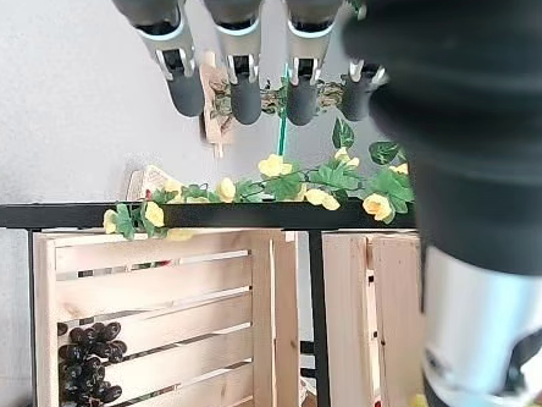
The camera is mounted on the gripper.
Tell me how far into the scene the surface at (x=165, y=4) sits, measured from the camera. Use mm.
The range from the camera to the surface at (x=165, y=4) is 107 mm.
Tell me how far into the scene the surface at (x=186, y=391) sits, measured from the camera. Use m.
Along the camera's viewing axis, the surface at (x=186, y=391) is 0.557 m out.
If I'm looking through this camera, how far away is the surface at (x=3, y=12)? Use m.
Along the camera's viewing axis, the surface at (x=3, y=12) is 0.733 m out.
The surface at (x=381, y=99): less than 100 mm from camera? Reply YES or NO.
YES
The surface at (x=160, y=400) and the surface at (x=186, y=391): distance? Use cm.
The direct distance between the surface at (x=160, y=400) and the surface at (x=186, y=391) works out to 3.9 cm.
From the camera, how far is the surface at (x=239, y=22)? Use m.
The camera is separated from the surface at (x=239, y=22) by 0.152 m.
